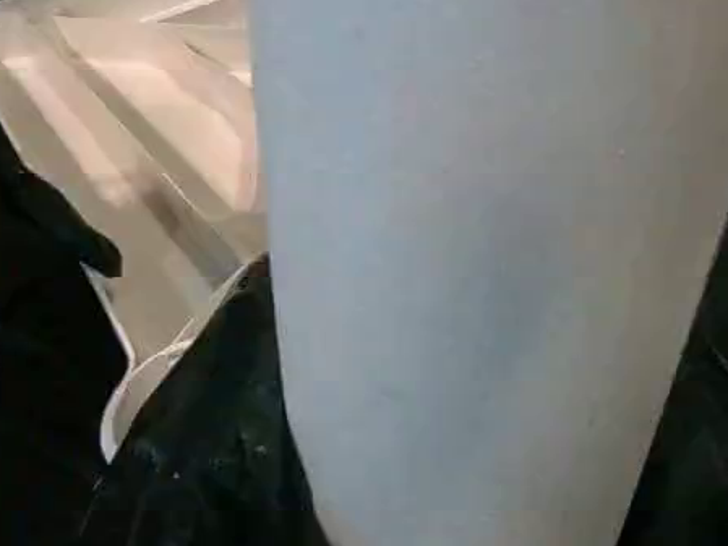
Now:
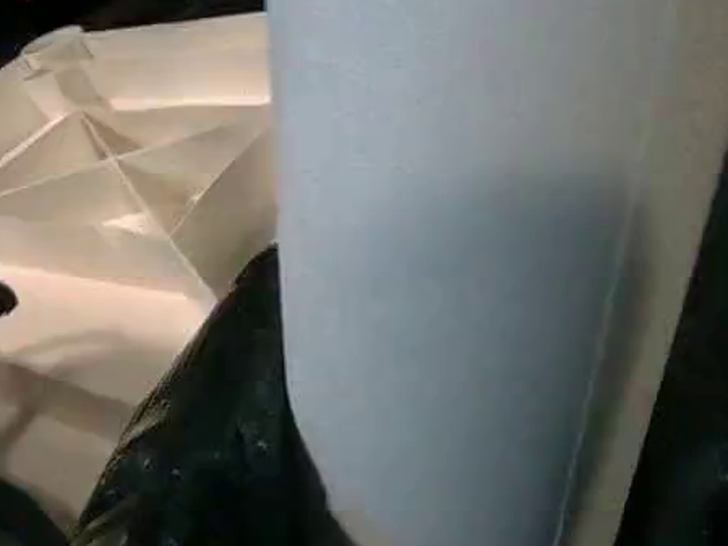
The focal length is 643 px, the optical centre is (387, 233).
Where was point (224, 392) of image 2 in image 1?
on the gripper
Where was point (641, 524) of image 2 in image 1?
on the gripper
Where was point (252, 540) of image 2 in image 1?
on the gripper
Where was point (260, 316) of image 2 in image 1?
on the gripper
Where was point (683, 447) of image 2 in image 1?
on the gripper
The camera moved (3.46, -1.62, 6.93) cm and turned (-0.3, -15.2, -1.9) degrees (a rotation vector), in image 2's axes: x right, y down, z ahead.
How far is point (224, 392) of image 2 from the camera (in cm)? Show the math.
In image 1: it moves with the camera, so can't triangulate
Estimated depth ≈ 6.8 cm
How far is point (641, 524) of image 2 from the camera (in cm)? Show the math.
In image 1: it moves with the camera, so can't triangulate
Estimated depth ≈ 7.0 cm
